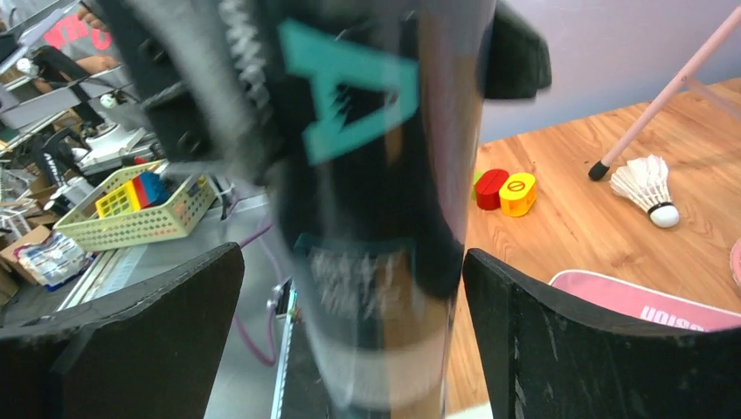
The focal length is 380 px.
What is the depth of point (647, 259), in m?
0.420
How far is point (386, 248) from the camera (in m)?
0.096
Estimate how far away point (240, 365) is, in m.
0.468
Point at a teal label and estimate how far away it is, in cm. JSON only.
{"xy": [330, 60], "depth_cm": 6.8}
